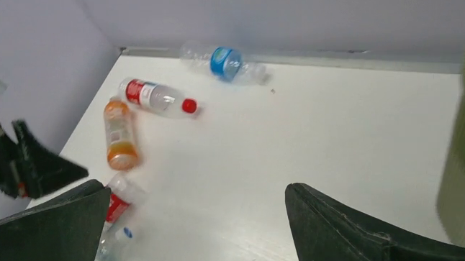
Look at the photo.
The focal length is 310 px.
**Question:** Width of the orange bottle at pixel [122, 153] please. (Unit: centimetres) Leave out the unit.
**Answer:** 5.9

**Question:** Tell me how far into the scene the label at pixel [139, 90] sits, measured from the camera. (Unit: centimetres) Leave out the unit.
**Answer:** 72.8

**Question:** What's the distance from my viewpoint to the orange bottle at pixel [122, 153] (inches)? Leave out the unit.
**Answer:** 26.1

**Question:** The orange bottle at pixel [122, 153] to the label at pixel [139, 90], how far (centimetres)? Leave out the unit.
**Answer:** 16.3

